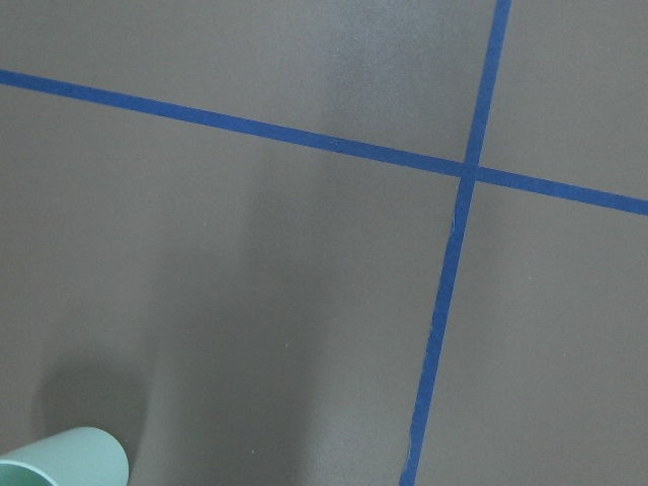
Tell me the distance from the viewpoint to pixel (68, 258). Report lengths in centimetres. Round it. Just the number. 32
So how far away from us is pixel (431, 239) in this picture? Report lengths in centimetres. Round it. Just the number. 32
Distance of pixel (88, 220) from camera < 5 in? No.
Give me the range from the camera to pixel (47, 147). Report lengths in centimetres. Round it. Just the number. 33
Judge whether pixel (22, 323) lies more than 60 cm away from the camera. No.
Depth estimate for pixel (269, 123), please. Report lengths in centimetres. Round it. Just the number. 32
